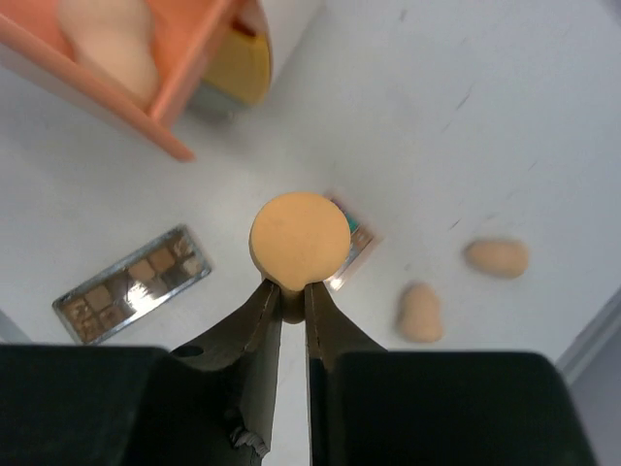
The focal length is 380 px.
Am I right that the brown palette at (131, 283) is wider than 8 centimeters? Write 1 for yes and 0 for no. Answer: 0
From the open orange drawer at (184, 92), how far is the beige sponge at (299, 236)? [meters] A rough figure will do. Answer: Roughly 0.10 meters in a straight line.
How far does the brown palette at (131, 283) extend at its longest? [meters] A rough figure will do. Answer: I'd put the brown palette at (131, 283) at 0.13 meters.
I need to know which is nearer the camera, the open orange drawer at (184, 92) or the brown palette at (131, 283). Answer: The open orange drawer is the nearer one.
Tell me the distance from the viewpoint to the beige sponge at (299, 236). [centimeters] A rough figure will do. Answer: It's roughly 13 centimeters from the lens.
